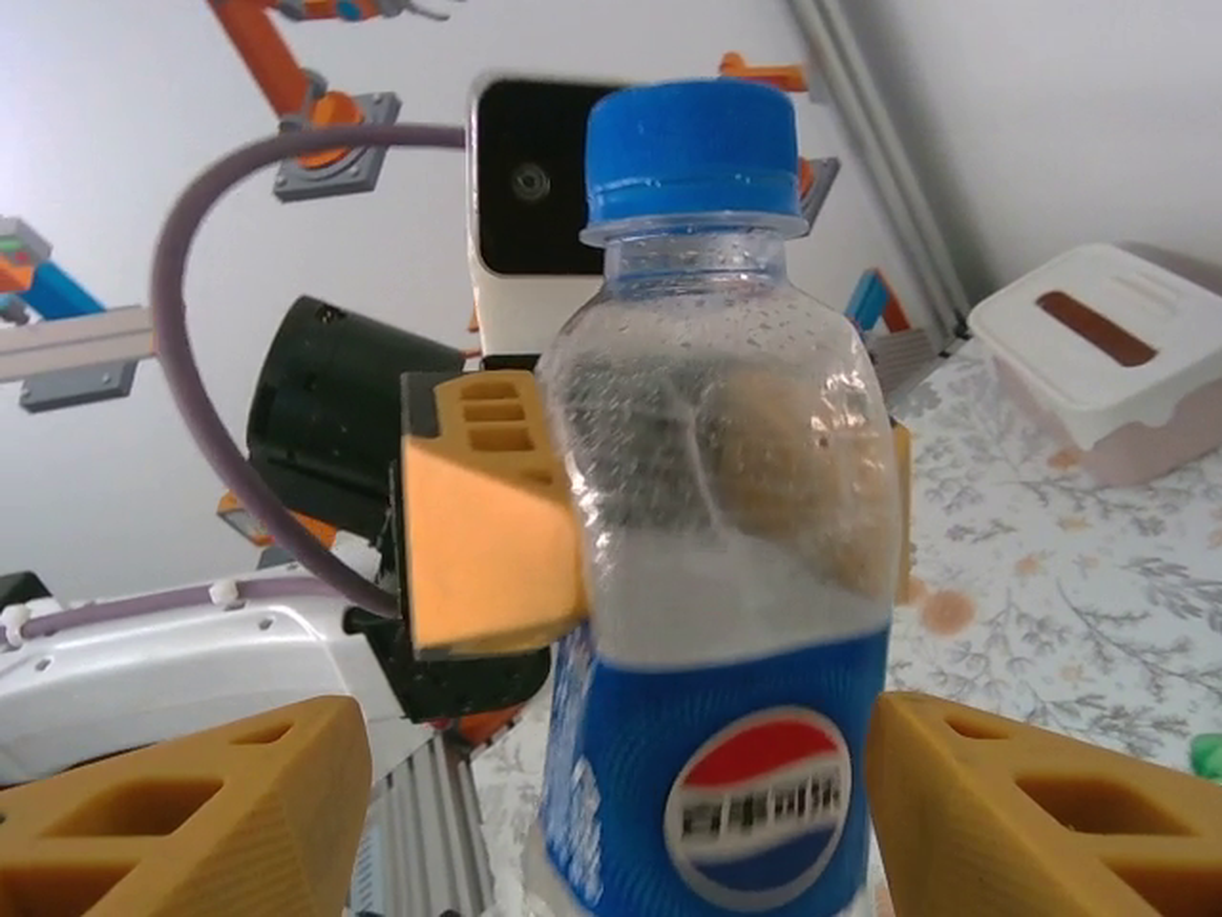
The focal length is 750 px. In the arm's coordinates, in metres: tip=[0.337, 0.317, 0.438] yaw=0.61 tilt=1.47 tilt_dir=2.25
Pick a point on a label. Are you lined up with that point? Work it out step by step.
Label: at (736, 774)
Where the gripper would land if lowered straight down: (617, 731)
Error right in the picture ≈ 0.009 m
Error up in the picture ≈ -0.003 m
Picture right, in the arm's axes = (cos(yaw), sin(yaw)) = (cos(0.61), sin(0.61)) = (0.820, 0.573)
Picture up, in the arm's axes = (-sin(yaw), cos(yaw)) = (-0.573, 0.820)
Move = error right * picture right + error up * picture up = 0.009 * (0.820, 0.573) + (-0.003) * (-0.573, 0.820) = (0.009, 0.003) m
Goal = tip + move = (0.337, 0.317) + (0.009, 0.003) = (0.346, 0.320) m
Distance to move = sqrt(0.009^2 + 0.003^2) = 0.009 m
Lined up (within 0.02 m)? 0.009 < 0.02, so yes
